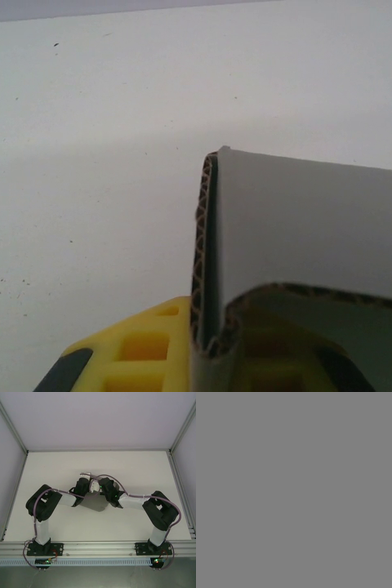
In this photo, of the surface at 67,101 and the surface at 24,257, the one closer to the camera is the surface at 24,257.
The surface at 190,85 lies at a distance from the surface at 342,126 of about 113 mm.
The surface at 16,149 has a depth from the camera of 193 mm.
The estimated depth of the surface at 330,76 from the camera is 259 mm.
Measured in 3D, the distance from the surface at 24,257 to the surface at 16,149 is 77 mm.
